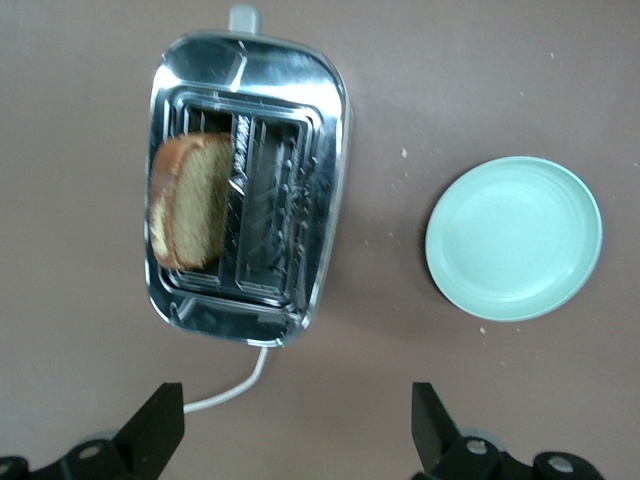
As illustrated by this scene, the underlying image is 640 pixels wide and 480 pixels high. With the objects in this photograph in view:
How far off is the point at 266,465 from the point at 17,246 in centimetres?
48.4

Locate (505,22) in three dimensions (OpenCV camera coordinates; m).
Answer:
(0.198, -0.241, 0.417)

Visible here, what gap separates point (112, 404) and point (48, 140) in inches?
15.52

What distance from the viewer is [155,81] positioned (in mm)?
289

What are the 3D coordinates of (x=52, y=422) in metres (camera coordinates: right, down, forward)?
(-0.431, 0.284, 0.611)

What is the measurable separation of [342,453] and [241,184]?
46.3 cm

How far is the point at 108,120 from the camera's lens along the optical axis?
1.575 ft

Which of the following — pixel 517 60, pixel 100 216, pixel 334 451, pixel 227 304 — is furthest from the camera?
pixel 334 451

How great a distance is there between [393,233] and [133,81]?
0.37 meters

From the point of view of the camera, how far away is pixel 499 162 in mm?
434

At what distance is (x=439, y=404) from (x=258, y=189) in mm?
230

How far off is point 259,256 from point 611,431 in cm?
55.3

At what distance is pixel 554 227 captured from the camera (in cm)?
45.9

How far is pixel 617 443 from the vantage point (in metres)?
0.53

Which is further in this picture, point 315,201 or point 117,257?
point 117,257

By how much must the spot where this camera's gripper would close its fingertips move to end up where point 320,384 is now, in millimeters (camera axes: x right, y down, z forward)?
(6, 138, 386)

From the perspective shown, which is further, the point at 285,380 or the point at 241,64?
the point at 285,380

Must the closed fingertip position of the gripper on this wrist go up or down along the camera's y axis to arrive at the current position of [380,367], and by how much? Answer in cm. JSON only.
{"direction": "down", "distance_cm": 10.9}

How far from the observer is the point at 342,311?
51.9 cm

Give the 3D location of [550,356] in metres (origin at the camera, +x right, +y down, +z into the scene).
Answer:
(0.301, 0.149, 0.510)

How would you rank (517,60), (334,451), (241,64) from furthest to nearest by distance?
(334,451), (517,60), (241,64)

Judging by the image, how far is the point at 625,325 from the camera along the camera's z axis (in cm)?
49.1

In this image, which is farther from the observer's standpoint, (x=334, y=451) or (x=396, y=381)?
(x=334, y=451)

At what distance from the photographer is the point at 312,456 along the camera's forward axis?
58.4cm

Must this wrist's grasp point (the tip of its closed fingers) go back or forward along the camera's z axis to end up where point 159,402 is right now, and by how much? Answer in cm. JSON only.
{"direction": "back", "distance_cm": 3.3}

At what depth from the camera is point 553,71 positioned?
0.42 meters

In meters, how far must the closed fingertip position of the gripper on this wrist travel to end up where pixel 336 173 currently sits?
0.18
